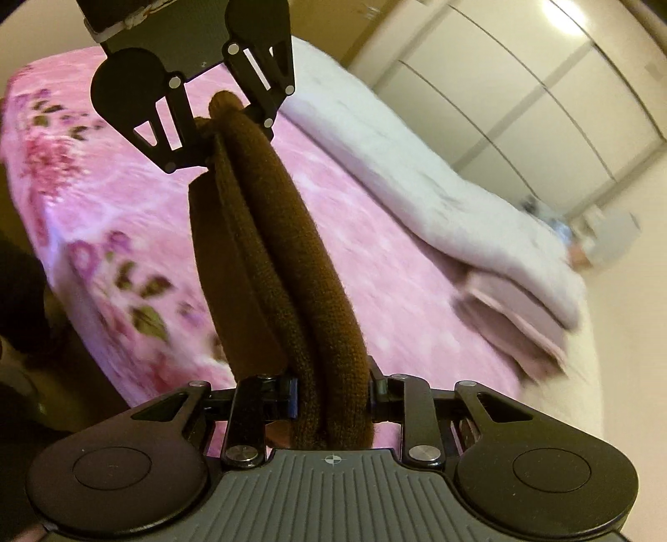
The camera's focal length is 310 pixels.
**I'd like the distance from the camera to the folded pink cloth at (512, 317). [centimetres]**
106.0 centimetres

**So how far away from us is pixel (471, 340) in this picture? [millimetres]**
1067 millimetres

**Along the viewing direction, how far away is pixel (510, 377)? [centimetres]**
110.9 centimetres

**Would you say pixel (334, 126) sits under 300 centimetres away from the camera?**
Yes

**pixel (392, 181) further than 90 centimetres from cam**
Yes

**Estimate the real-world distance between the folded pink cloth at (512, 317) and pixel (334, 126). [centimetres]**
101.3 centimetres

